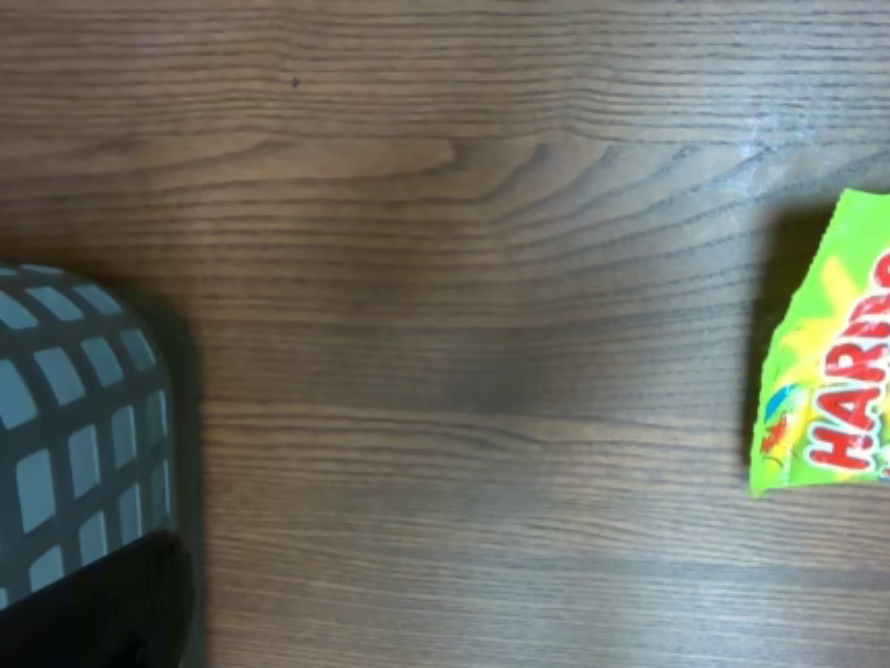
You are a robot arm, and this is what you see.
fingertips to the grey lattice plastic basket at pixel 21,381 along approach axis (millimetres) ... 101
the grey lattice plastic basket at pixel 21,381 lateral position vs fingertips (millimetres; use signs: + is right) ... -153
